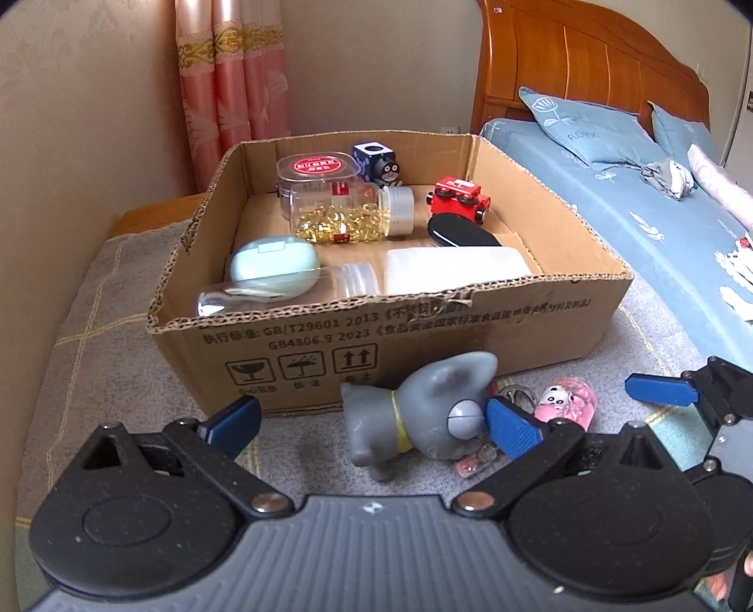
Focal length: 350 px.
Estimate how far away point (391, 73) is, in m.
1.070
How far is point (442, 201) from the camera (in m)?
0.285
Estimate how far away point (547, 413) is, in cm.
16.1
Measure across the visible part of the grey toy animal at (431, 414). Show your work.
True span ~ 5.9 cm
Endpoints: (347, 435), (486, 401)
Span in pixels = sqrt((486 - 347)**2 + (435 - 401)**2) = 143 px
